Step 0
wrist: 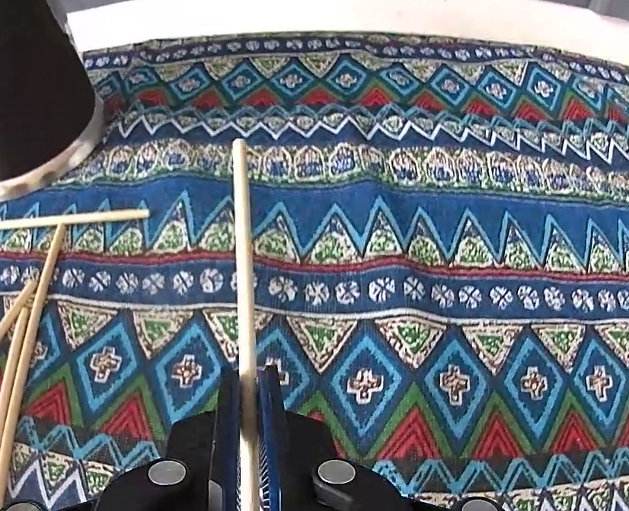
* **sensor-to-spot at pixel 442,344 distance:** 188 mm.
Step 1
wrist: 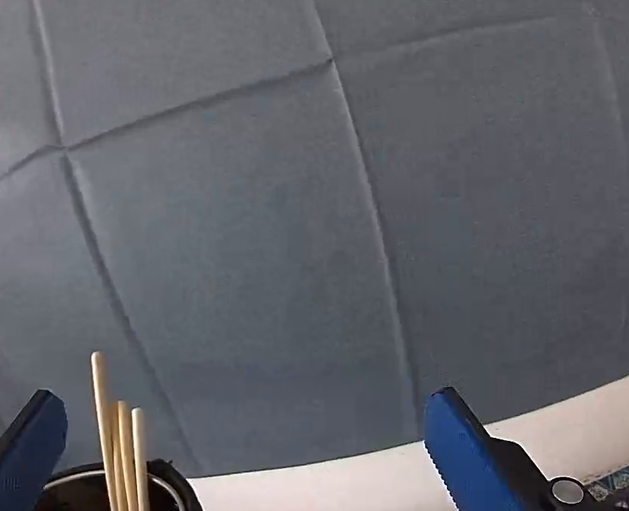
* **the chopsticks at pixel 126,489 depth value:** 171 mm.
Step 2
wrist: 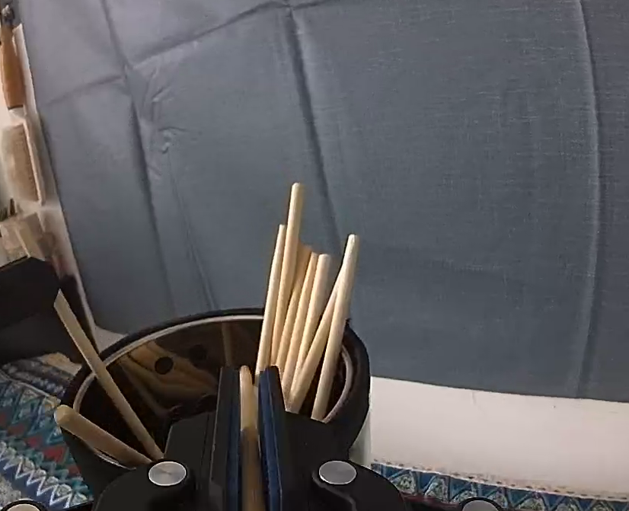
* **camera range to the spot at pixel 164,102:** 407 mm.
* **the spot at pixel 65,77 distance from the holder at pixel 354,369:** 492 mm.
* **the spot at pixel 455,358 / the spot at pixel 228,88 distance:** 288 mm.
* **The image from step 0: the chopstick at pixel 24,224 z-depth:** 228 mm.
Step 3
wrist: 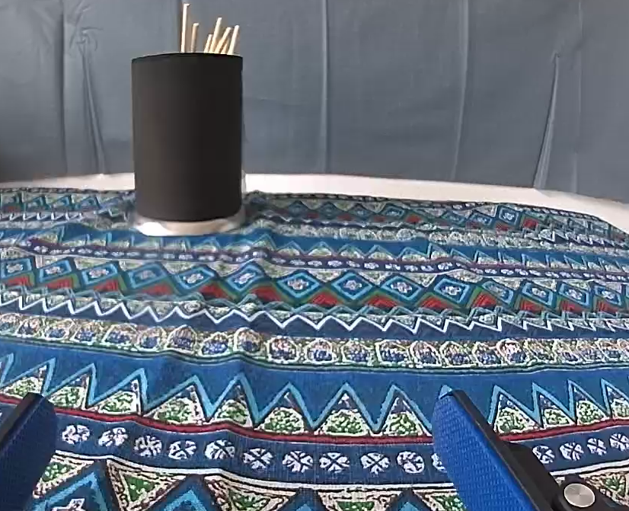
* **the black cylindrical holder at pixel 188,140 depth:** 395 mm.
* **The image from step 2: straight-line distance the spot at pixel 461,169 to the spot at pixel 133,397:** 249 mm.
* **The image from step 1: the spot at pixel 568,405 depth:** 361 mm.
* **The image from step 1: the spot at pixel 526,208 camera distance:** 319 mm.
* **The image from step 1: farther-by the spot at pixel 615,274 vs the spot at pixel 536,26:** 45 mm.
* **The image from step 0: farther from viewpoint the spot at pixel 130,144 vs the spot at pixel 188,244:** The spot at pixel 130,144.
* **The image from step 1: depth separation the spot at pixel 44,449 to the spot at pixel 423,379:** 269 mm.
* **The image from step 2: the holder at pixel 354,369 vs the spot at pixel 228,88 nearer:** The holder at pixel 354,369.
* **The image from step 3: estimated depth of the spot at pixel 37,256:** 340 mm.
